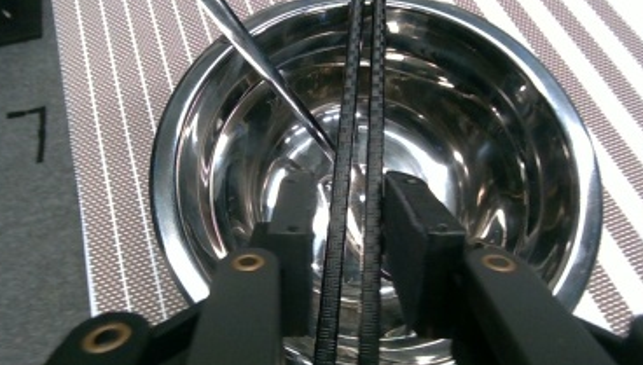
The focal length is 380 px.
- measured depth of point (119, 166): 173 mm
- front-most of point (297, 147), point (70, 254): point (297, 147)
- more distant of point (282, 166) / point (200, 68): point (282, 166)
